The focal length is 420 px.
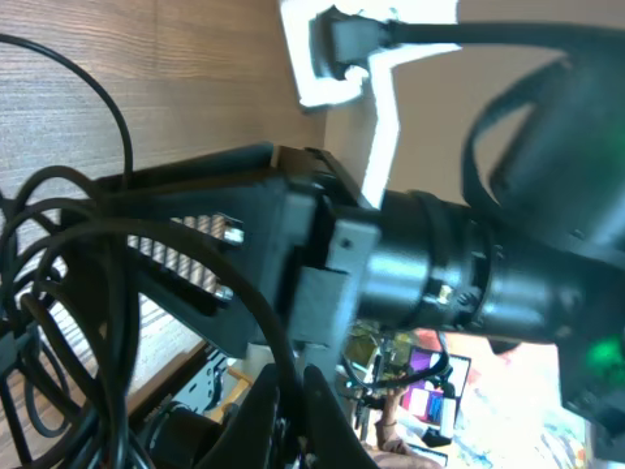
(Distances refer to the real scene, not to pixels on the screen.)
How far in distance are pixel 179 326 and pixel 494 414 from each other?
6.943 feet

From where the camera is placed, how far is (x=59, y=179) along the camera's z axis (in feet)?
1.03

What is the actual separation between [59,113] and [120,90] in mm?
63

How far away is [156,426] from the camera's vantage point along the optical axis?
44.5 cm

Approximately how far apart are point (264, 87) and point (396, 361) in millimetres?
2072

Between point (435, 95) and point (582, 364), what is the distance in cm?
63.6

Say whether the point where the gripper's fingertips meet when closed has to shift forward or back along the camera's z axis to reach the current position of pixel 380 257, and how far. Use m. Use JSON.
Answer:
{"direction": "forward", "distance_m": 0.066}

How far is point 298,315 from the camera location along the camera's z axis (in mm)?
140

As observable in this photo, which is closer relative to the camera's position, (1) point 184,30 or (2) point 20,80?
(2) point 20,80

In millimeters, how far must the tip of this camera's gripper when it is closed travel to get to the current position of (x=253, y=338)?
57

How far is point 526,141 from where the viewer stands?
154mm

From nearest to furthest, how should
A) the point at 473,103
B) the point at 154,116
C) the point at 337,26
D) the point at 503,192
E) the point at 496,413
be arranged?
the point at 337,26 < the point at 503,192 < the point at 154,116 < the point at 473,103 < the point at 496,413

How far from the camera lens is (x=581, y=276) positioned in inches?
7.01

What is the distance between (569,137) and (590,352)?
87mm

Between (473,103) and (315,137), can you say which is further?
(315,137)

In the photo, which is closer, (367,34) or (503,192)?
(367,34)

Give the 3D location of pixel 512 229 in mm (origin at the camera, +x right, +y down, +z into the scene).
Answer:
(82, -2, 176)

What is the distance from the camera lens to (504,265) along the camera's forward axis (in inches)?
6.88

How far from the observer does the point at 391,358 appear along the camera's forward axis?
2358mm

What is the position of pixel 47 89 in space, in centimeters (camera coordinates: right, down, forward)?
(-18.9, -10.3, 29.1)

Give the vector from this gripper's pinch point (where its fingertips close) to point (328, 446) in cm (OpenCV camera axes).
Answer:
(0.7, -0.4, -3.6)

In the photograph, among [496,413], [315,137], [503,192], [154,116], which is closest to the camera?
[503,192]

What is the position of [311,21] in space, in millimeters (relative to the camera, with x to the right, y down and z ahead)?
(0, -69, 136)

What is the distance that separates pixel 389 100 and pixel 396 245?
5.3cm

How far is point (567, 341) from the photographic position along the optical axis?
7.22 inches

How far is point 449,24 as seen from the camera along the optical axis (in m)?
0.14

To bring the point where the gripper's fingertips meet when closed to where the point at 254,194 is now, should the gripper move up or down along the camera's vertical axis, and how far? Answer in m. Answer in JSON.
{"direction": "up", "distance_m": 0.047}
